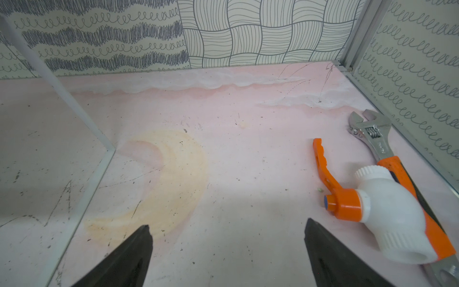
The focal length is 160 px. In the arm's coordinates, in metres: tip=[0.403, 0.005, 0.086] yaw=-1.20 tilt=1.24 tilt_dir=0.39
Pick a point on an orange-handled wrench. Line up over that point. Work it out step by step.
Orange-handled wrench: pixel (372, 134)
Where the gripper would land: (230, 259)
Gap right in the picture ≈ 0.194 m
Gap up in the picture ≈ 0.131 m
Picture right, in the arm's axes = (cos(yaw), sin(yaw)) = (cos(-1.20), sin(-1.20)) = (0.362, -0.932)
Picture up, in the arm's axes = (-sin(yaw), cos(yaw)) = (0.932, 0.362)
Move = gap right × picture right + gap up × picture up = 0.194 × (0.362, -0.932) + 0.131 × (0.932, 0.362) = (0.192, -0.133) m
Goal = tip + move = (0.403, 0.005) + (0.192, -0.133) = (0.595, -0.128) m
Distance to move = √(0.192² + (-0.133)²) = 0.234 m
Lined up before moving (within 0.02 m)? 0.234 ≥ 0.02, so no
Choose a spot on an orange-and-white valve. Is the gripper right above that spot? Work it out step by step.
Orange-and-white valve: pixel (385, 206)
Where the gripper would land: (230, 259)
Gap right in the picture ≈ 0.131 m
Gap up in the picture ≈ 0.030 m
Picture right, in the arm's axes = (cos(yaw), sin(yaw)) = (cos(-1.20), sin(-1.20)) = (0.362, -0.932)
Picture up, in the arm's axes = (-sin(yaw), cos(yaw)) = (0.932, 0.362)
Move = gap right × picture right + gap up × picture up = 0.131 × (0.362, -0.932) + 0.030 × (0.932, 0.362) = (0.075, -0.111) m
Goal = tip + move = (0.403, 0.005) + (0.075, -0.111) = (0.478, -0.106) m
Distance to move = √(0.075² + (-0.111)²) = 0.134 m
Lined up (within 0.02 m)? 0.134 ≥ 0.02, so no
